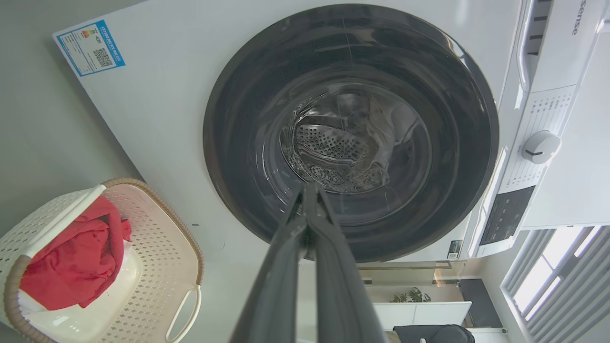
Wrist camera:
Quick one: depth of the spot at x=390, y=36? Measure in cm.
About 29.5 centimetres.

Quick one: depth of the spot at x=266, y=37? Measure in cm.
About 32.0 centimetres.

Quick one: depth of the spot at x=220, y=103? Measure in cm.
About 35.9 centimetres.

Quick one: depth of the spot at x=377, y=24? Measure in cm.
About 29.4 centimetres.

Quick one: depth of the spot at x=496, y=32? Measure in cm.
About 28.9 centimetres.

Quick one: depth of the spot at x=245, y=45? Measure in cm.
About 33.4 centimetres.

